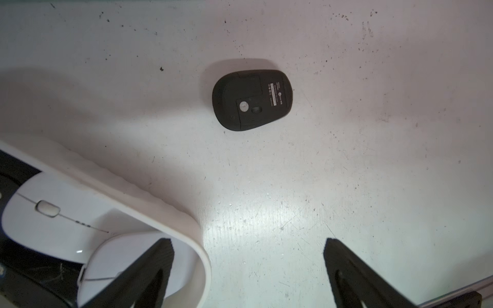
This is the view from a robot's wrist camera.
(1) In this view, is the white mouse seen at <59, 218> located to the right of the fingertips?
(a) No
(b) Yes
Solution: (a)
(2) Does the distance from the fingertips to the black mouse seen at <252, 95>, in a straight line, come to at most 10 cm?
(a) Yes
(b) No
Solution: (b)
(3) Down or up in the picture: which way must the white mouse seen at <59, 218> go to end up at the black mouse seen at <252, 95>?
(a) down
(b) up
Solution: (b)
